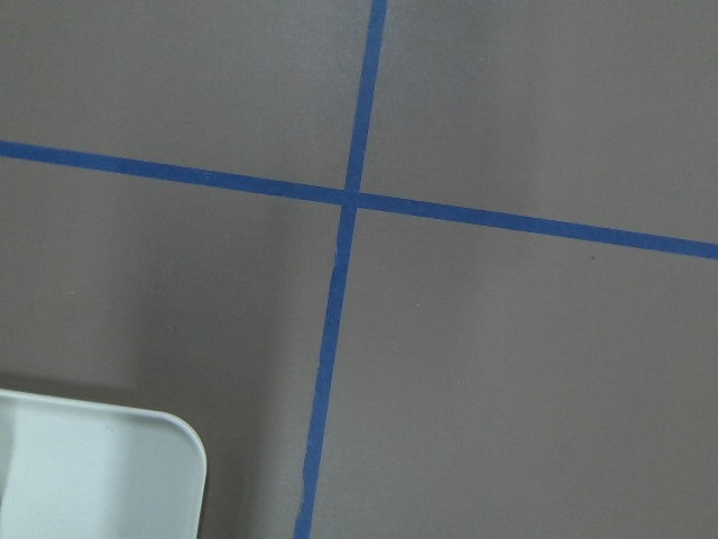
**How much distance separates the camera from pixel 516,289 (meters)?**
Roughly 0.340 m.

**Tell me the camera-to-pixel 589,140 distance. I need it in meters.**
Roughly 0.345 m.

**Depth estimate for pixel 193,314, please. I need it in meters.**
Roughly 0.332 m.

